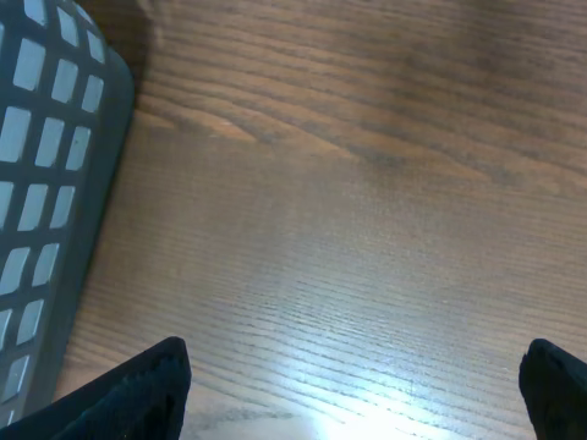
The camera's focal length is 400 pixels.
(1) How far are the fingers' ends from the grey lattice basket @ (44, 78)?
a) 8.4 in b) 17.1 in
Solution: a)
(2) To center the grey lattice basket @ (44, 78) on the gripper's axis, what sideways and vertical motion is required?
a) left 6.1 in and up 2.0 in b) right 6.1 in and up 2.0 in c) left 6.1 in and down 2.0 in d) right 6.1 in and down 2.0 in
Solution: a)
